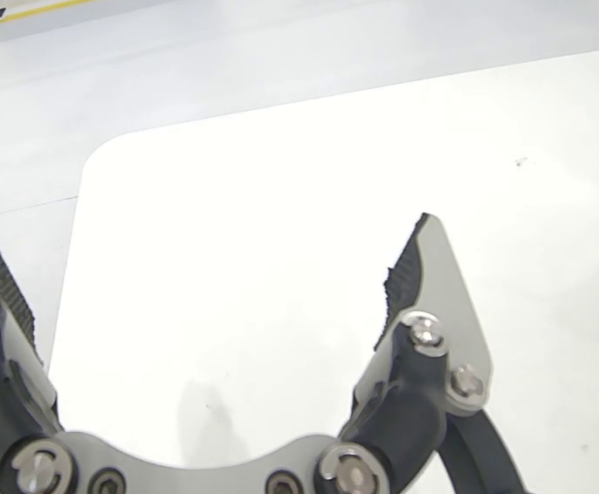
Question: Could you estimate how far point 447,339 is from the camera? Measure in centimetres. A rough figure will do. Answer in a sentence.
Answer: The range from the camera to point 447,339 is 10 cm.

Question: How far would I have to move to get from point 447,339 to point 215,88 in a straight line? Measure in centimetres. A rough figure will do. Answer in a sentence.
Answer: As the crow flies, point 447,339 to point 215,88 is 166 cm.

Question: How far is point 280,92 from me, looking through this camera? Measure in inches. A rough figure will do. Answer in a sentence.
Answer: Relative to the camera, point 280,92 sits at a depth of 62 in.

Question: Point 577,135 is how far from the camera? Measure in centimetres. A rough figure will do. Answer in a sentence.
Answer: Point 577,135 lies at roughly 41 cm from the camera.

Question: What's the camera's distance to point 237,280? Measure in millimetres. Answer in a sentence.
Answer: Relative to the camera, point 237,280 sits at a depth of 317 mm.

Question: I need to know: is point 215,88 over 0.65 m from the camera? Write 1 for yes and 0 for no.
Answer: 1

